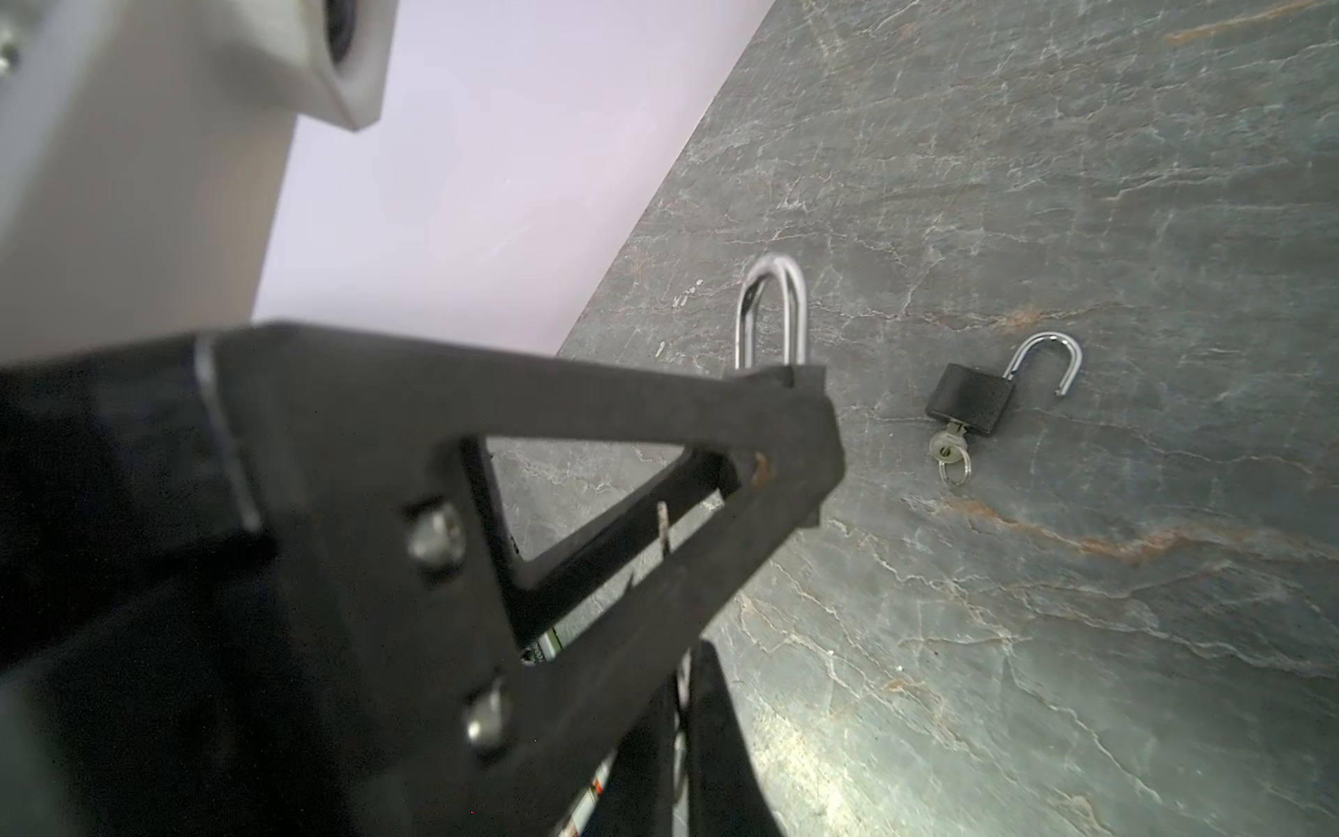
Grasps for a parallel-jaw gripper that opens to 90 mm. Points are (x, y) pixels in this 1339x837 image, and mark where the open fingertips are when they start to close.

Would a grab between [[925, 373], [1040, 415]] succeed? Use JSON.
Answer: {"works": true}

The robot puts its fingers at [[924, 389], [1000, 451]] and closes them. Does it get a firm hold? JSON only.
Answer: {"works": true}

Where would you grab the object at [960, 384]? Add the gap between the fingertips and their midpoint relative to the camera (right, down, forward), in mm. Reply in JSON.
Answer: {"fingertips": [[916, 356], [1054, 448]], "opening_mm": 81, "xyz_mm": [158, -3, 247]}

